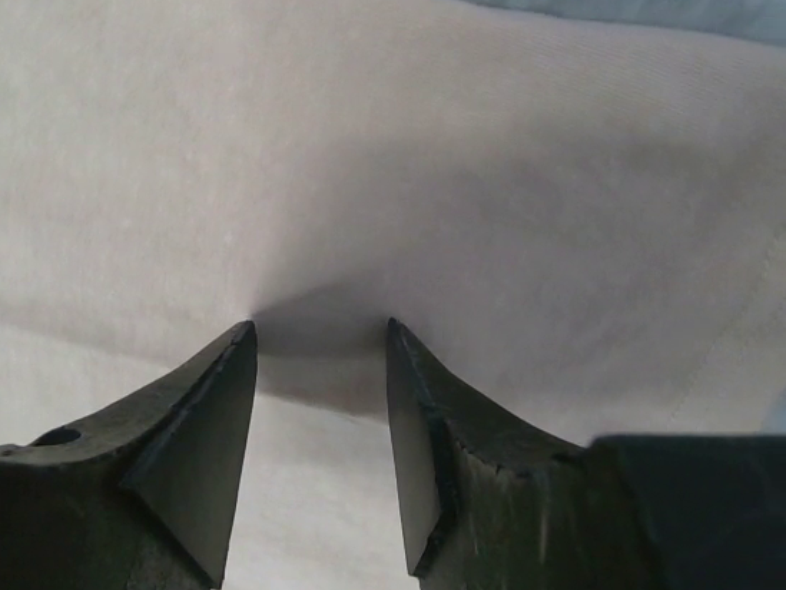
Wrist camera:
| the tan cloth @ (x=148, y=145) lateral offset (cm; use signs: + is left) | 4.2 |
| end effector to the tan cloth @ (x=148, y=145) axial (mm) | 30 |
